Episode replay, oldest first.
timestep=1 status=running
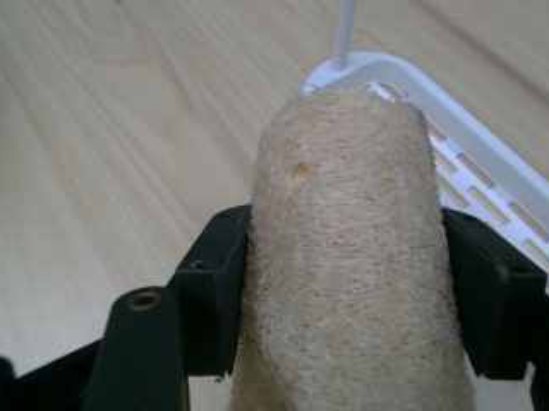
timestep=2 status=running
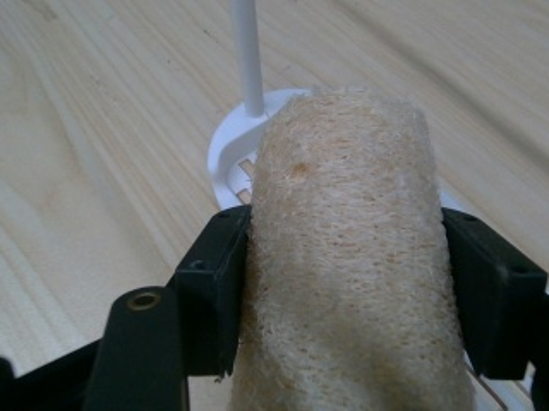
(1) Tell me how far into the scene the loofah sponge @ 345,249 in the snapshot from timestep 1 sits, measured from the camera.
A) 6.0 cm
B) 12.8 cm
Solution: A
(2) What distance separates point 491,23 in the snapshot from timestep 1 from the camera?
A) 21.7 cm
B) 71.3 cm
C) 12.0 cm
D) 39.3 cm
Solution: A
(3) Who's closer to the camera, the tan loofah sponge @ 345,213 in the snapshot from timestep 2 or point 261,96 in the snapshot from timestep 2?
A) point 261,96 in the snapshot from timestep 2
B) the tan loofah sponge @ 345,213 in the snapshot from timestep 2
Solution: B
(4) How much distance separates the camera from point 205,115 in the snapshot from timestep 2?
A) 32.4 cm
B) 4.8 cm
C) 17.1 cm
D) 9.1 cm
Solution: C
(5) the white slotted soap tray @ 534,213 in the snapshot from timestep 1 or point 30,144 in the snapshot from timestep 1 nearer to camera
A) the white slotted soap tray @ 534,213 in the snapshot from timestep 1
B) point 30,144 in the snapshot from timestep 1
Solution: A
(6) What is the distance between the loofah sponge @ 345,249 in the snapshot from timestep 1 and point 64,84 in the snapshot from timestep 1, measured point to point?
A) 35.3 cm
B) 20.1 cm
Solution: B
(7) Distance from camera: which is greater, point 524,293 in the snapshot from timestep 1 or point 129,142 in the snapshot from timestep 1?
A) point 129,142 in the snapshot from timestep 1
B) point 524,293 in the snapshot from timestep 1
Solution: A
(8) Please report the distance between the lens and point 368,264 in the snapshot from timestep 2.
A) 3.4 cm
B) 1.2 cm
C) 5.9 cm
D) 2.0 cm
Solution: C
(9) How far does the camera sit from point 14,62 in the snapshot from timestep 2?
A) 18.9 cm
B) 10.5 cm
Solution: A
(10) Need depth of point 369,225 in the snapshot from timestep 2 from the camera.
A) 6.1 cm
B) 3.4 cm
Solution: A
